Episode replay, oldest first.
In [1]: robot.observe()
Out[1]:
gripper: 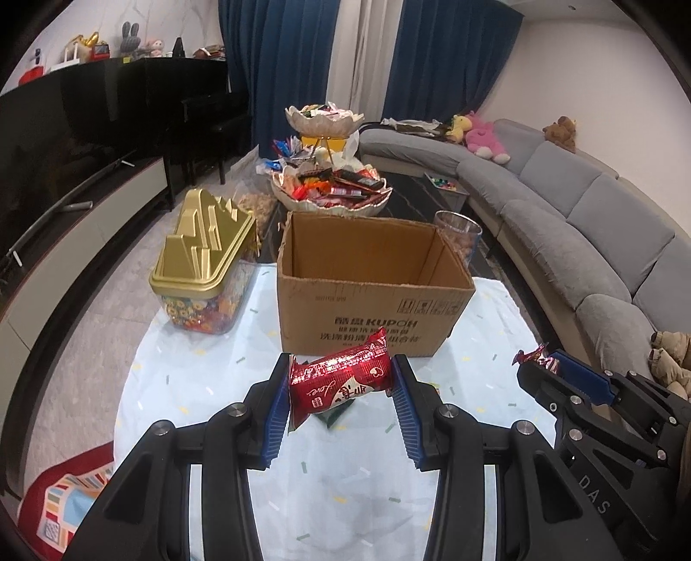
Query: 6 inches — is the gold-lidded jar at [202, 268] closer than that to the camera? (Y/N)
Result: N.
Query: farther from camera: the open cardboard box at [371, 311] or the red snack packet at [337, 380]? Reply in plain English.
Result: I'd go with the open cardboard box.
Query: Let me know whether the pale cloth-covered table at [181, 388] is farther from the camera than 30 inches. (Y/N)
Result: N.
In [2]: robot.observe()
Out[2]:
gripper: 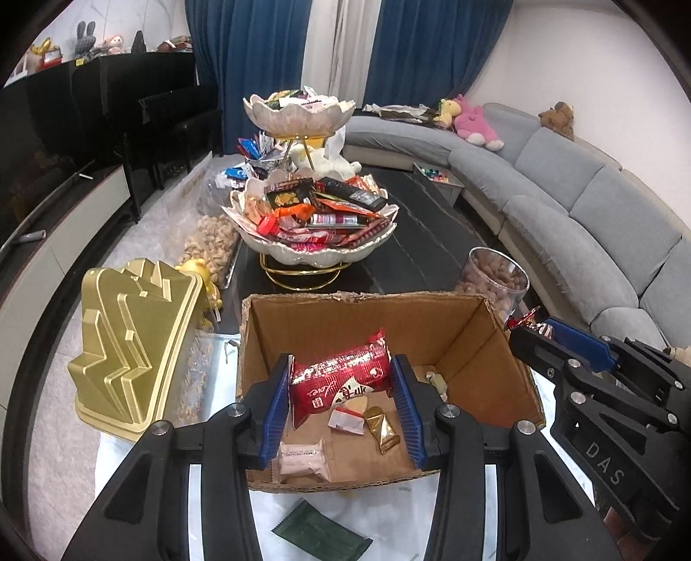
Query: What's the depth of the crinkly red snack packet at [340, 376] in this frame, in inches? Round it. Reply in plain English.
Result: The crinkly red snack packet at [340, 376] sits about 4 inches away.
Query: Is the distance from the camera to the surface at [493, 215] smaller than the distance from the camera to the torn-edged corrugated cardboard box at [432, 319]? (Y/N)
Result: N.
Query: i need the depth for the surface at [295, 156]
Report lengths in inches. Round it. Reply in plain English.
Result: 27 inches.
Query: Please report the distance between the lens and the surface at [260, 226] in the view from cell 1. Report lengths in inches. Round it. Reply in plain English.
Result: The depth is 23 inches.
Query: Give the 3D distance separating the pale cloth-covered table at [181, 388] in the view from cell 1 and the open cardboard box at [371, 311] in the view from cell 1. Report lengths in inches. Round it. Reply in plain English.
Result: It's about 11 inches.
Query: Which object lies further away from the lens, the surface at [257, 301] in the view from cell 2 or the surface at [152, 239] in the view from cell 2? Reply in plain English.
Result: I think the surface at [152, 239] in the view from cell 2.
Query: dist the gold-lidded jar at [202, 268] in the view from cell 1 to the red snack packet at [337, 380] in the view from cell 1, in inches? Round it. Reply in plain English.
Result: Around 12 inches, point to point.
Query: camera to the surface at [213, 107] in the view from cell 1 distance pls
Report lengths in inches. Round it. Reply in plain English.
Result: Maybe 56 inches.
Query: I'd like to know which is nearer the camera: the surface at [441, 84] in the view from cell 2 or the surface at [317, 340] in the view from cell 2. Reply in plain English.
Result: The surface at [317, 340] in the view from cell 2 is closer.
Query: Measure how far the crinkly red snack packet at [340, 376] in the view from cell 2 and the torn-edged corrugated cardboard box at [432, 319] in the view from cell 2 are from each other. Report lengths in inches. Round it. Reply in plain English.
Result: approx 7 inches
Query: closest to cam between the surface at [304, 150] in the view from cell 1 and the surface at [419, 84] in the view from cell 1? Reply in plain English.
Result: The surface at [304, 150] in the view from cell 1, it seems.
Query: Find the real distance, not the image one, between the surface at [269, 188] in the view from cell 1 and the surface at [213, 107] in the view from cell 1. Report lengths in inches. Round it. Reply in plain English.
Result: I'd say 62 inches.
